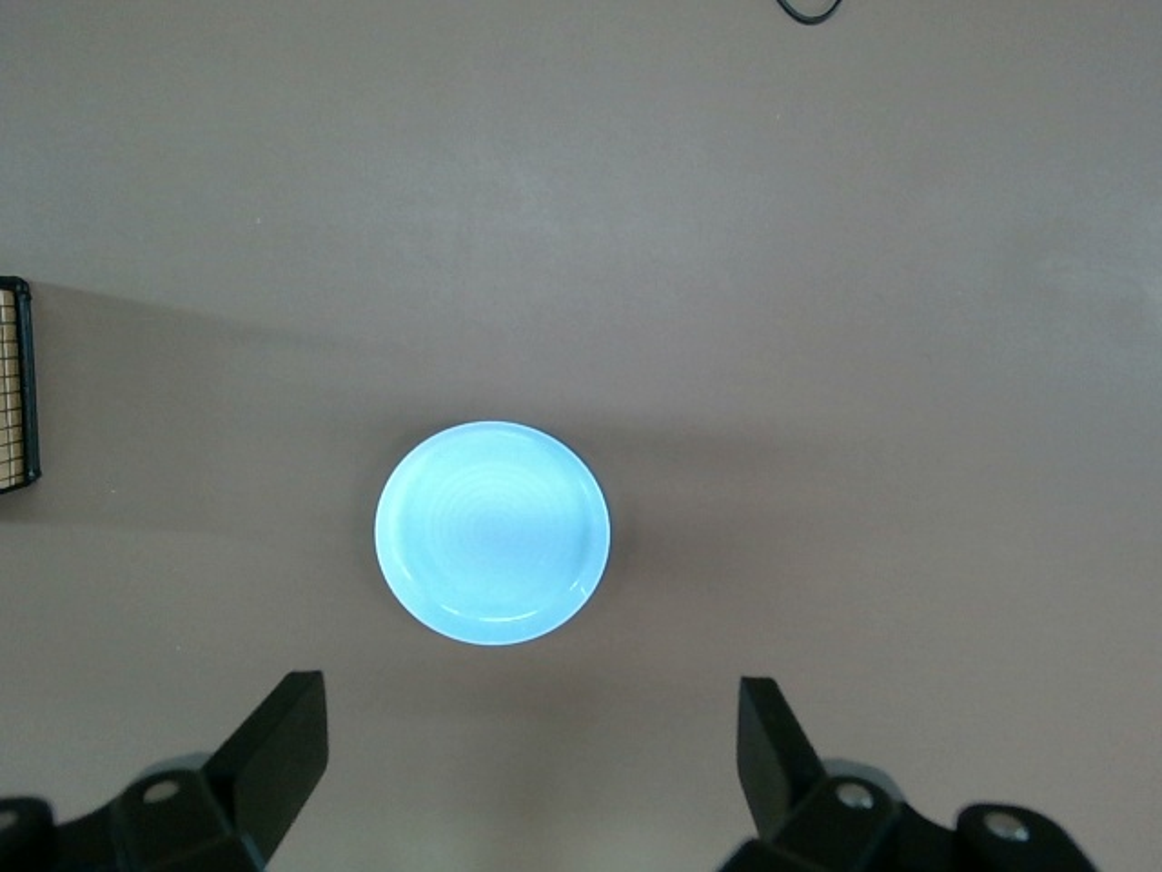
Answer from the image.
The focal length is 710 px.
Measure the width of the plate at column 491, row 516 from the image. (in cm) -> 18.7 centimetres
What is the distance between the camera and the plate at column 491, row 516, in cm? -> 57.1 centimetres
